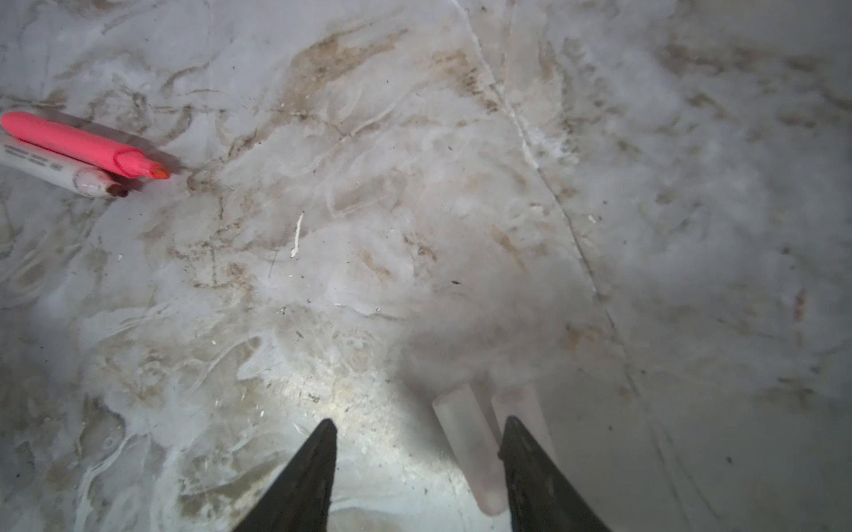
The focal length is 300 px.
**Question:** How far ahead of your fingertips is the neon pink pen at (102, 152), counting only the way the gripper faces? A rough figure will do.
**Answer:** around 4 in

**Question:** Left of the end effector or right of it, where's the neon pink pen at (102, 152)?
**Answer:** left

